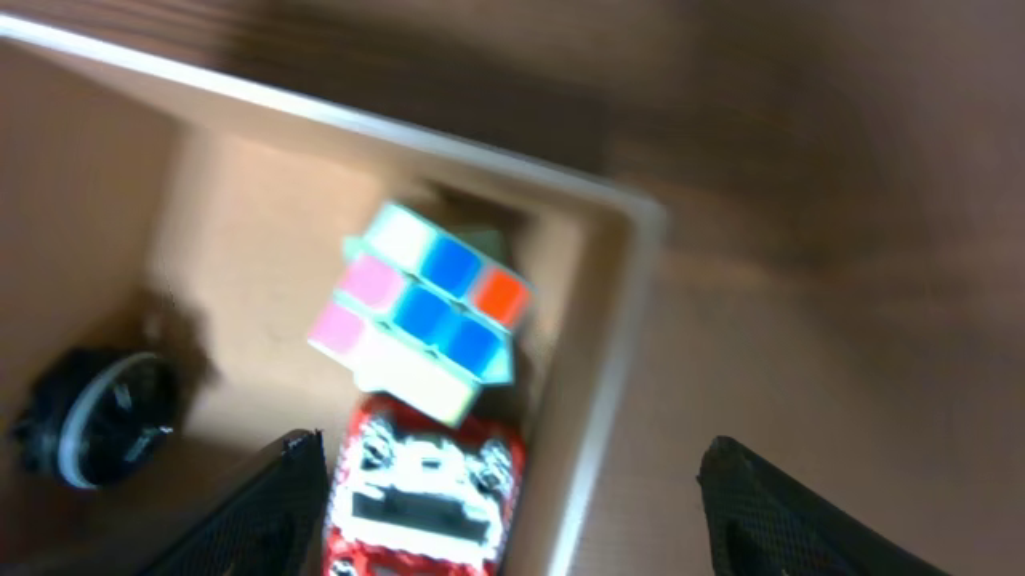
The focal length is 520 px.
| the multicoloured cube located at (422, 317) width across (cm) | 6.8 |
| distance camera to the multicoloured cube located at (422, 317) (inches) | 6.8 |
